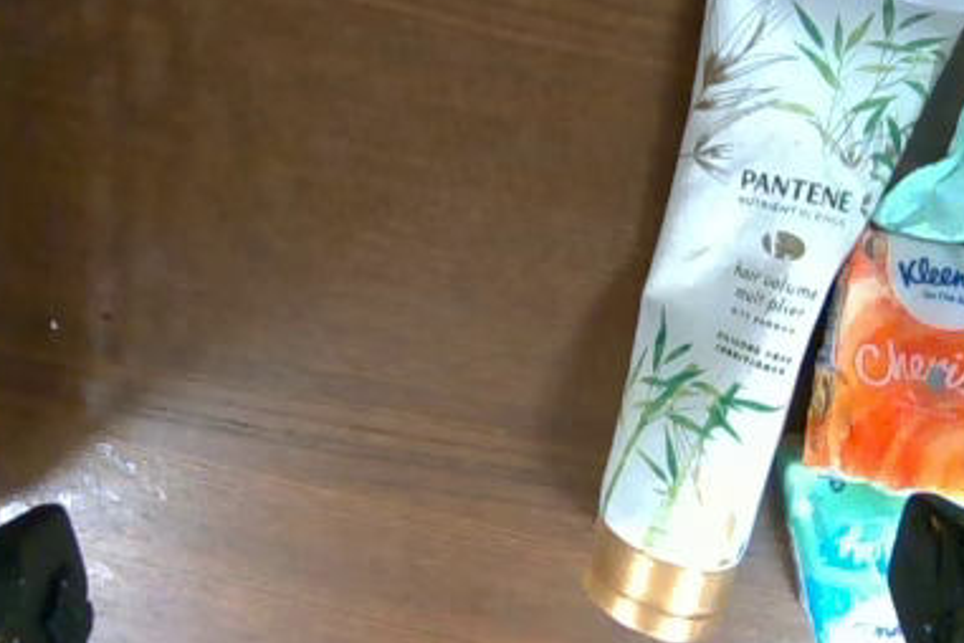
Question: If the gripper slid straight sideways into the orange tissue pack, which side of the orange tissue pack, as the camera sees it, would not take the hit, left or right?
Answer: Right.

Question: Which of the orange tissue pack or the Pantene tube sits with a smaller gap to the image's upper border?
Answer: The Pantene tube.

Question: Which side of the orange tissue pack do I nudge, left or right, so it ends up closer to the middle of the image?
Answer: Right.

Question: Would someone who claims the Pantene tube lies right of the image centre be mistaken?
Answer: No.

